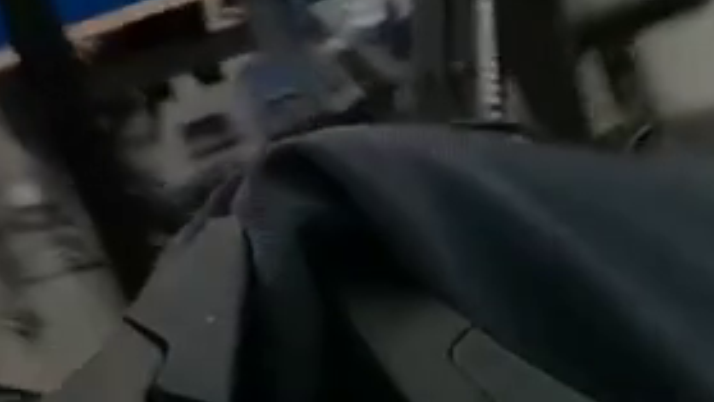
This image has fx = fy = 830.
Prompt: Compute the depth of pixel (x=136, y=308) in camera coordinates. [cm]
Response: 7.7 cm

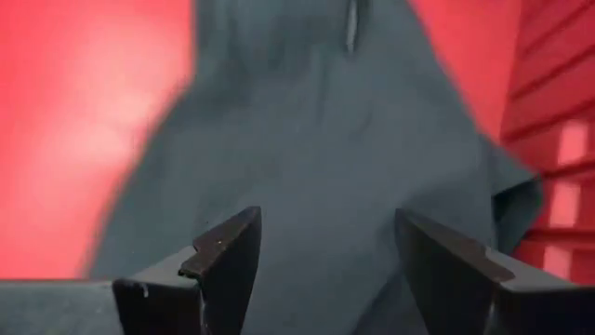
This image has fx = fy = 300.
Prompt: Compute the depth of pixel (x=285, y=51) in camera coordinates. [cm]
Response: 22.0 cm

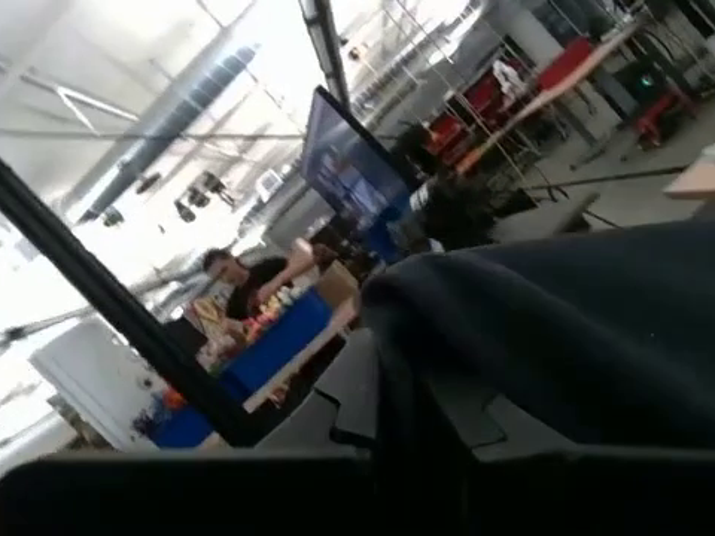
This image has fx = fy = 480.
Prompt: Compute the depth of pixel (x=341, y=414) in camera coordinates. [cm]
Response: 6.7 cm

